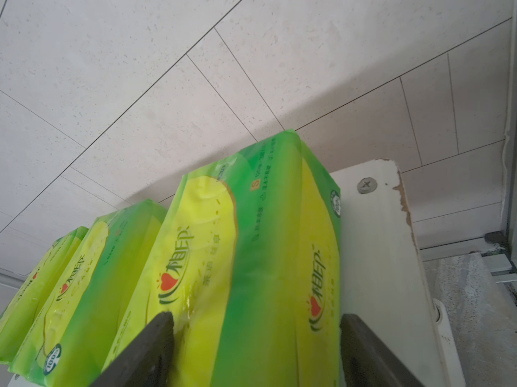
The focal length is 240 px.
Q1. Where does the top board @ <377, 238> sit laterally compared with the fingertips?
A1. Right by 0.068m

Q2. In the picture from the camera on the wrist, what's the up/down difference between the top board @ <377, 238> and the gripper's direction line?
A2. Up by 0.005m

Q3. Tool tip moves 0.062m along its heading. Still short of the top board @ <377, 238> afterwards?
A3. Nope

